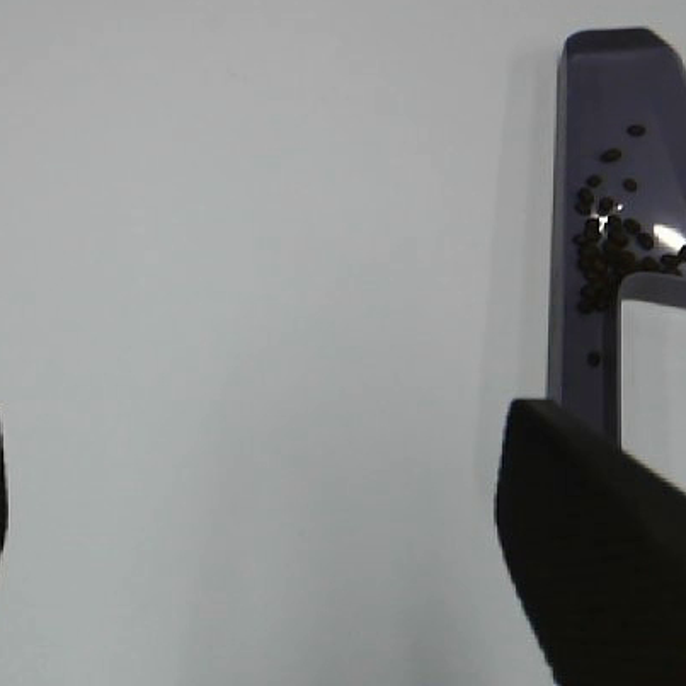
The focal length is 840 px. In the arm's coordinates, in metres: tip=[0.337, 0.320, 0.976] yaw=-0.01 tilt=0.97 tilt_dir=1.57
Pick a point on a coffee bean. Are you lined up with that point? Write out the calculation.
Coffee bean: at (608, 247)
Where the gripper would land, going straight down: below the image
Error right in the image ≈ 0.196 m
Error up in the image ≈ 0.212 m
Image right, in the arm's axes = (cos(yaw), sin(yaw)) = (cos(-0.01), sin(-0.01)) = (1.000, -0.010)
Image up, in the arm's axes = (-sin(yaw), cos(yaw)) = (0.010, 1.000)
Move = error right × image right + error up × image up = 0.196 × (1.000, -0.010) + 0.212 × (0.010, 1.000) = (0.198, 0.210) m
New position = tip + move = (0.337, 0.320) + (0.198, 0.210) = (0.535, 0.530) m
Length of the move = √(0.198² + 0.210²) = 0.289 m
Lined up (within 0.02 m)? 0.289 ≥ 0.02, so no
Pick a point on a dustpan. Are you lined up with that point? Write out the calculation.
Dustpan: at (663, 193)
Where the gripper would land, going straight down: below the image
Error right in the image ≈ 0.236 m
Error up in the image ≈ 0.251 m
Image right, in the arm's axes = (cos(yaw), sin(yaw)) = (cos(-0.01), sin(-0.01)) = (1.000, -0.010)
Image up, in the arm's axes = (-sin(yaw), cos(yaw)) = (0.010, 1.000)
Move = error right × image right + error up × image up = 0.236 × (1.000, -0.010) + 0.251 × (0.010, 1.000) = (0.239, 0.249) m
New position = tip + move = (0.337, 0.320) + (0.239, 0.249) = (0.576, 0.569) m
Length of the move = √(0.239² + 0.249²) = 0.345 m
Lined up (within 0.02 m)? 0.345 ≥ 0.02, so no
